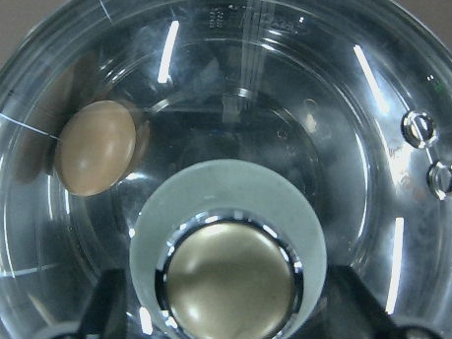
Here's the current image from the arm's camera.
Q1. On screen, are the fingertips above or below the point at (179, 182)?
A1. below

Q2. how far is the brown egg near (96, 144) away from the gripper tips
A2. 12.6 centimetres

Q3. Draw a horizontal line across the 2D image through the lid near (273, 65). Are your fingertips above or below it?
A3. below

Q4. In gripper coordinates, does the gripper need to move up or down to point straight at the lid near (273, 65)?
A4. up

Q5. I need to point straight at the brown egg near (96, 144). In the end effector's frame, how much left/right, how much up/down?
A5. left by 6.6 centimetres, up by 3.4 centimetres

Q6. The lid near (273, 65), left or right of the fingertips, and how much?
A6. right by 3.6 centimetres

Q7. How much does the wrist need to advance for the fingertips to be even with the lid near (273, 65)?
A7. 11.6 centimetres

